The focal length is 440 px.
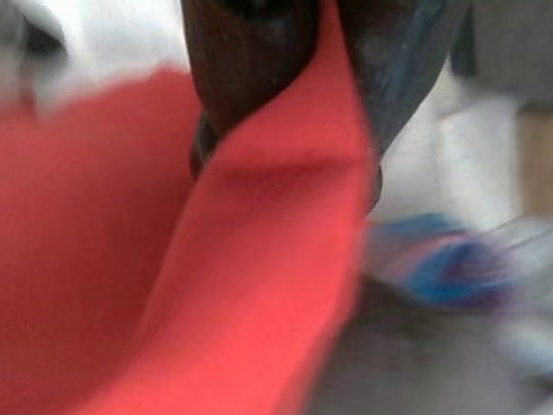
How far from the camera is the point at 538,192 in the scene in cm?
92.7

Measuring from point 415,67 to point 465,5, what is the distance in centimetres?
1.1

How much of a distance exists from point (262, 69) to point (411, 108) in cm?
2.5

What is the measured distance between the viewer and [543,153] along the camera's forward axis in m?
0.896

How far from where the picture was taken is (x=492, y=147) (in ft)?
3.081

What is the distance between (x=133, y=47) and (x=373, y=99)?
0.637 metres

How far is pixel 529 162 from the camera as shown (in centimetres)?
92.5

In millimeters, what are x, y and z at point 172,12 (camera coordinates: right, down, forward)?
(-149, -279, 634)

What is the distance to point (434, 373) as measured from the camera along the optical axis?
246mm

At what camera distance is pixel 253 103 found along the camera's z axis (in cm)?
6.1

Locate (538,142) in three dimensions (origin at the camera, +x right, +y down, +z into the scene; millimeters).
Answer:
(519, -128, 895)

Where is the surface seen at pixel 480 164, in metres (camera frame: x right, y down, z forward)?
(0.422, -0.089, 0.936)

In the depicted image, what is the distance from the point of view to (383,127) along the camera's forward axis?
67 mm

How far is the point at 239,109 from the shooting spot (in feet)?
0.202

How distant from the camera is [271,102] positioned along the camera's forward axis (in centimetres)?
6.0
